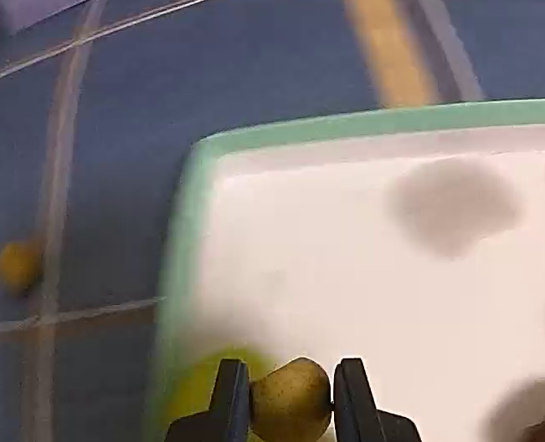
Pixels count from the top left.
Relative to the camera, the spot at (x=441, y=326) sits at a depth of 19.3 centimetres.
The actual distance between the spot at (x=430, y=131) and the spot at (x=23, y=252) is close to 21.6 centimetres.
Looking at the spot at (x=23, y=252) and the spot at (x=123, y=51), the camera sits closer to the spot at (x=23, y=252).
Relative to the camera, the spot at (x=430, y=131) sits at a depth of 22.0 centimetres.
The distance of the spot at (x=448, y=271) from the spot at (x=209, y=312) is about 10.4 centimetres.
